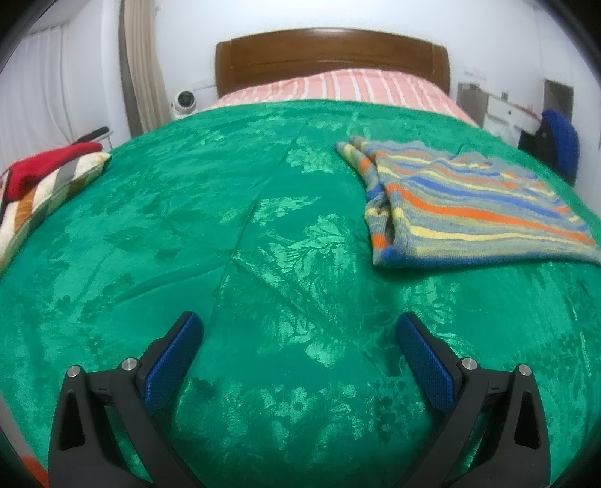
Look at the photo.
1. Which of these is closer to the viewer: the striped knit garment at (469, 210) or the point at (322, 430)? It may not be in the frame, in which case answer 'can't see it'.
the point at (322, 430)
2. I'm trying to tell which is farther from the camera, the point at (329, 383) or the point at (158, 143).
the point at (158, 143)
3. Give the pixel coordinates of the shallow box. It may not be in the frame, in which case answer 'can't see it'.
can't see it
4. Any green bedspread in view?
yep
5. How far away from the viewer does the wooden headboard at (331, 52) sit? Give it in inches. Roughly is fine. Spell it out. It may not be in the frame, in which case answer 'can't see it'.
forty-seven inches
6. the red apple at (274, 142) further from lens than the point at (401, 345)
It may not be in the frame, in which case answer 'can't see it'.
can't see it
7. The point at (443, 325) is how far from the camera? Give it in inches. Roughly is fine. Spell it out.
three inches
